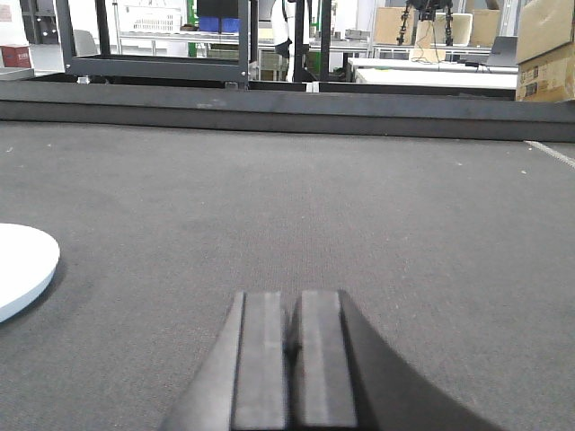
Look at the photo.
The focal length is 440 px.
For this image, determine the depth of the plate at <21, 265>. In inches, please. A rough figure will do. about 16 in
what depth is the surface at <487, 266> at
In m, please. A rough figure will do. about 0.45 m
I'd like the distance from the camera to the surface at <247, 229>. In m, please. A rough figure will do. about 0.50 m
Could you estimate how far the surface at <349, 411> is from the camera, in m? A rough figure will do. about 0.07 m
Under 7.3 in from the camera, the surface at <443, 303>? no
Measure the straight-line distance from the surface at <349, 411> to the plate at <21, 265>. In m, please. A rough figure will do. about 0.41 m
